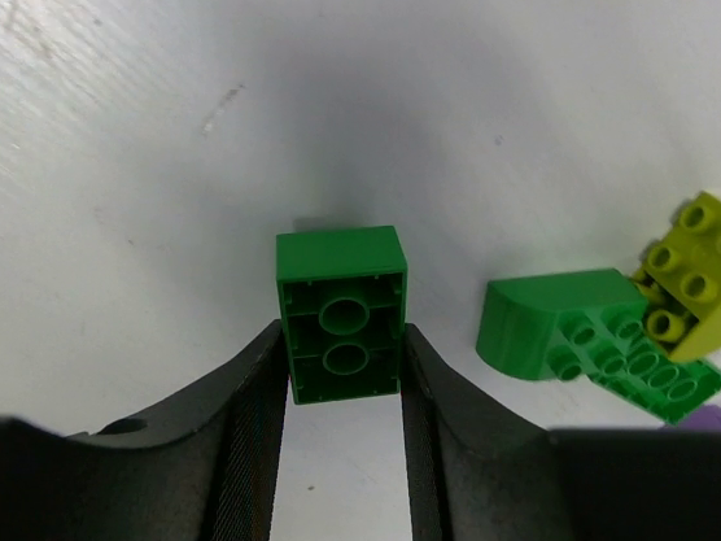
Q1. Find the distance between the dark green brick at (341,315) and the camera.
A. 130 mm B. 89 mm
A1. A.

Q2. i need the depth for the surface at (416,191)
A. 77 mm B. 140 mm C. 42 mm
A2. B.

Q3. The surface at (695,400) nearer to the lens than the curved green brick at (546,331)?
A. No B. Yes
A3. A.

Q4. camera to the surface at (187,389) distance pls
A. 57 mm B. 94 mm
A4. B.

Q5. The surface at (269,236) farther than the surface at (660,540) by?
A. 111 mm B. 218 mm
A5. A.

